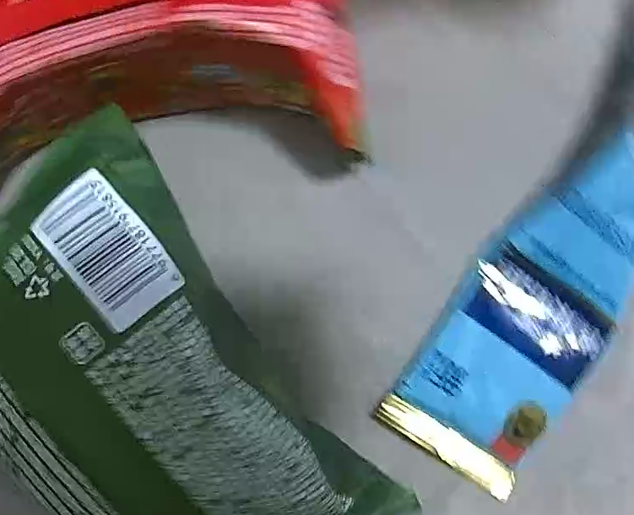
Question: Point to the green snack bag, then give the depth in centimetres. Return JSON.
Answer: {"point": [136, 397], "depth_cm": 8}

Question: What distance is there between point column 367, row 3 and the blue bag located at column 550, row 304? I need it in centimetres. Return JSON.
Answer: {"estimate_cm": 8}

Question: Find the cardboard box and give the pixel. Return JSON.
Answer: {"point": null}

